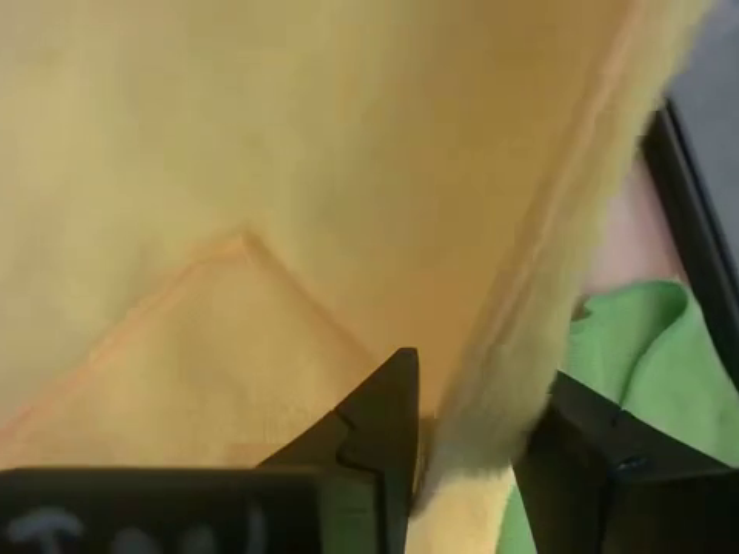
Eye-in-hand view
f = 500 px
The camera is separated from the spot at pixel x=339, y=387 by 0.20 meters.
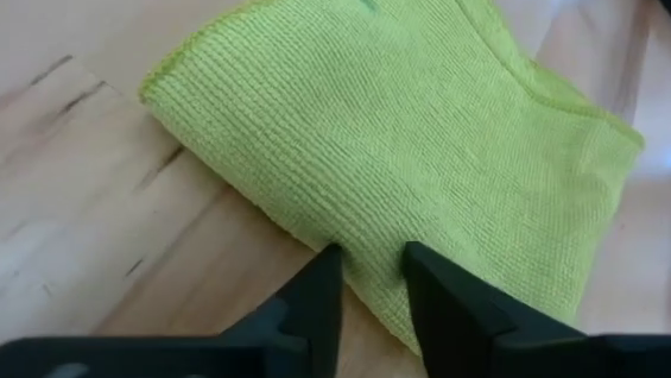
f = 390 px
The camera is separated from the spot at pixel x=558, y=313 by 0.14 meters.
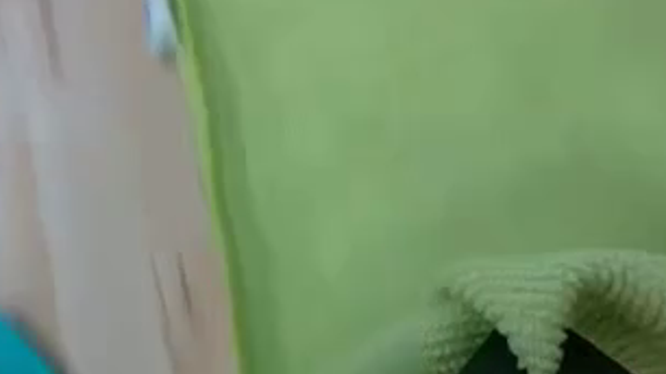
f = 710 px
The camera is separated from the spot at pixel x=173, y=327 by 0.21 meters.
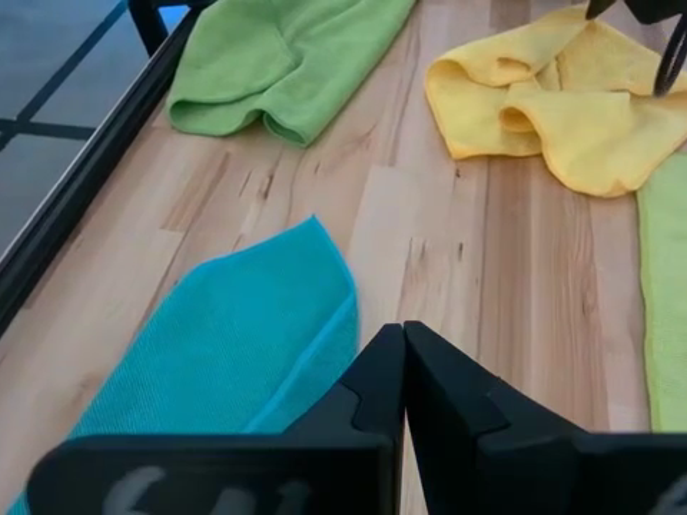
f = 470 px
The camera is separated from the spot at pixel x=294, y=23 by 0.51 meters.
